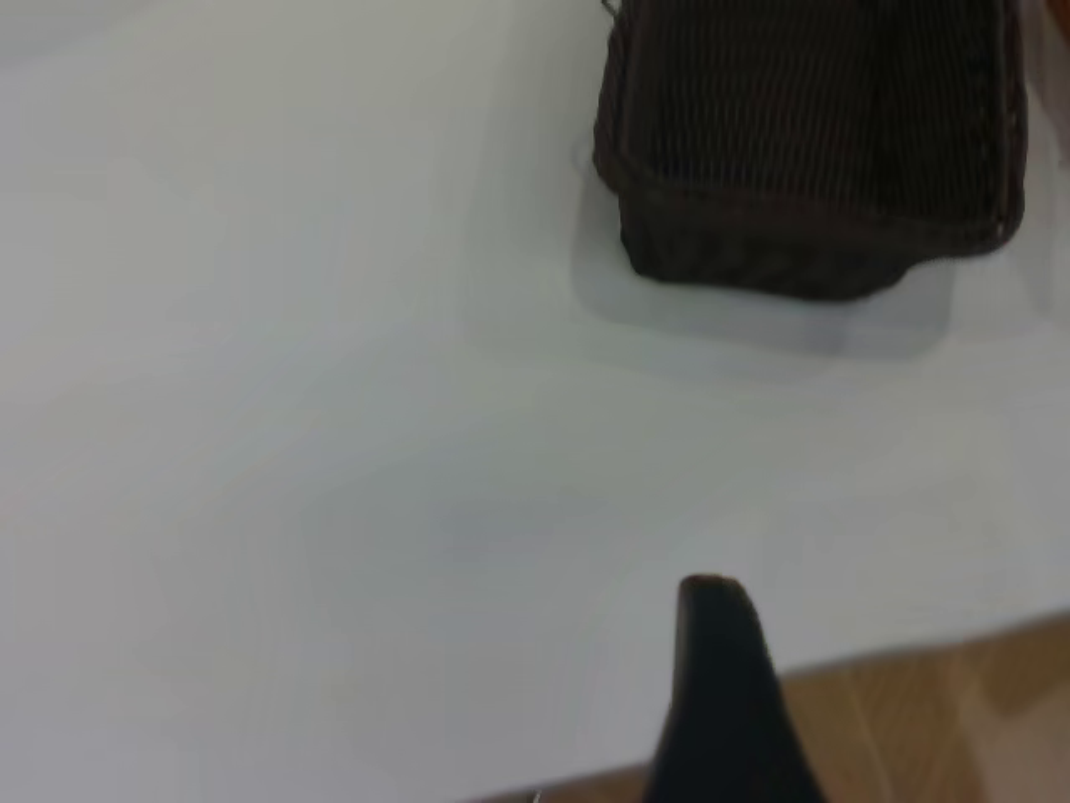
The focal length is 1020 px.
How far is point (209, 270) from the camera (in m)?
0.58
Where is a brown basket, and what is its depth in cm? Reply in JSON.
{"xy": [808, 149], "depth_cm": 59.9}
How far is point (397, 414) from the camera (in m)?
0.54
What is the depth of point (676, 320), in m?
0.56
